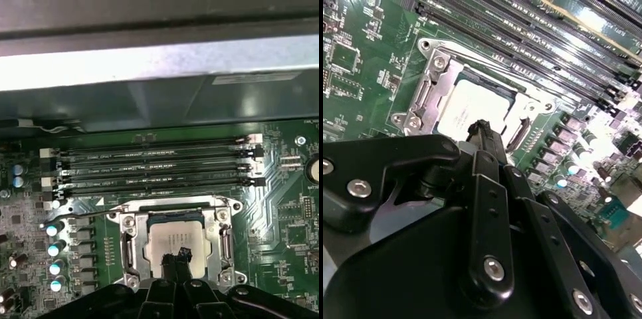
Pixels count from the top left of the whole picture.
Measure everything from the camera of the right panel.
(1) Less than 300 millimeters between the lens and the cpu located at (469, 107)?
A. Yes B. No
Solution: A. Yes
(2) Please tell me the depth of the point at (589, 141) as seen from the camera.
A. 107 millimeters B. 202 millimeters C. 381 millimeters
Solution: B. 202 millimeters
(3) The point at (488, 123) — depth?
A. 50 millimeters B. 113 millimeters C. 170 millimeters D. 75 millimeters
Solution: C. 170 millimeters
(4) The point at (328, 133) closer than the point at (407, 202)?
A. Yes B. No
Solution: B. No
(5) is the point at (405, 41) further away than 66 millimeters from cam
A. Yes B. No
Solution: A. Yes
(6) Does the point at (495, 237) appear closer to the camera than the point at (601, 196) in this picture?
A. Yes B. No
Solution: A. Yes
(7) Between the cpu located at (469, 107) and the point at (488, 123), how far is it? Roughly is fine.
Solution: 22 millimeters.
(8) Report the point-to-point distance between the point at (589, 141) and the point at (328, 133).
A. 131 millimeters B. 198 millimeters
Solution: B. 198 millimeters
